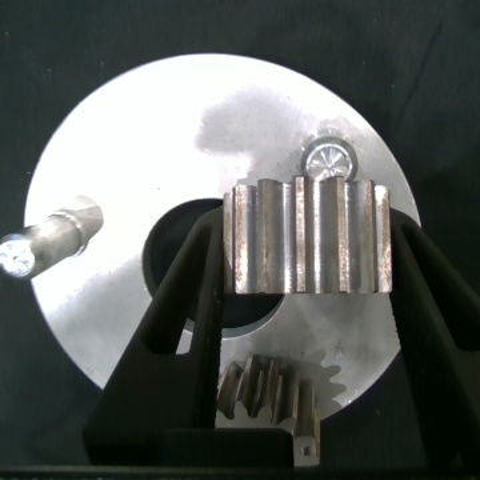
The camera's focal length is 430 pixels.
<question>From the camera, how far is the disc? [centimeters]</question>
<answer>13.4 cm</answer>
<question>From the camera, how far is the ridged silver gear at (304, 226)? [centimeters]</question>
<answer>10.1 cm</answer>
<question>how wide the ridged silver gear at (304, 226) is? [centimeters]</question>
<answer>2.7 cm</answer>
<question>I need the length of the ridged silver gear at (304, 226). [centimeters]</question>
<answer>3.8 cm</answer>
